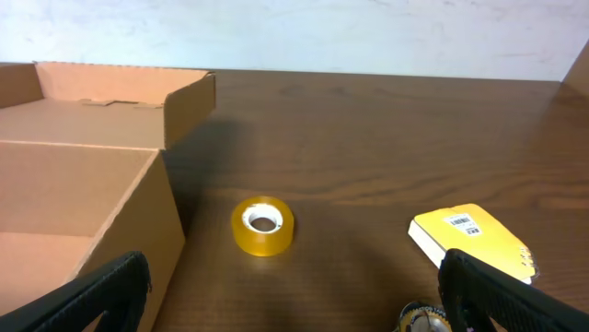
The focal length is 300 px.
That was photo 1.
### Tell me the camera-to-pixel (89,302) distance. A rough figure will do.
7 centimetres

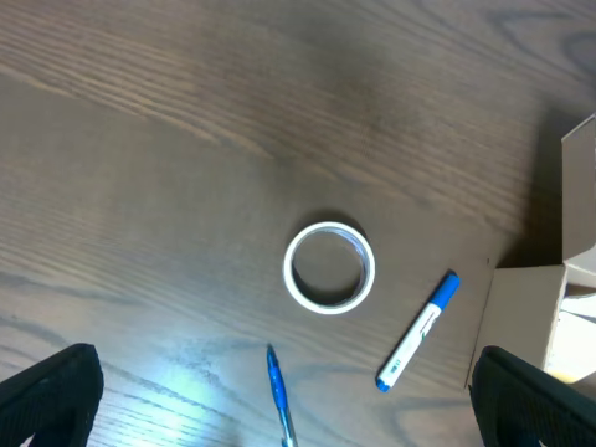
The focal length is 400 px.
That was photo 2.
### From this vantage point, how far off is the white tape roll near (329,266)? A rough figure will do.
42 centimetres

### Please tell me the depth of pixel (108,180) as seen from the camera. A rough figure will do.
41 centimetres

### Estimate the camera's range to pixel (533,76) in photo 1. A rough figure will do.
58 centimetres

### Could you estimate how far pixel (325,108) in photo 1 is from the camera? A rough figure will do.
46 centimetres

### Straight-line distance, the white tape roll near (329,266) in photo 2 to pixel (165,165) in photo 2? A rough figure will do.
20 centimetres

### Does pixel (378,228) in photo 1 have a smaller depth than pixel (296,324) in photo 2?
yes

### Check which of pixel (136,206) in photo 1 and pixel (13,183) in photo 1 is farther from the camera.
pixel (13,183) in photo 1

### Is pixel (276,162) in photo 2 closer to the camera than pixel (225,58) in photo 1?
yes

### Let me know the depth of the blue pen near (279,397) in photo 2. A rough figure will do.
39 centimetres

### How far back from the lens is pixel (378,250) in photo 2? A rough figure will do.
43 centimetres

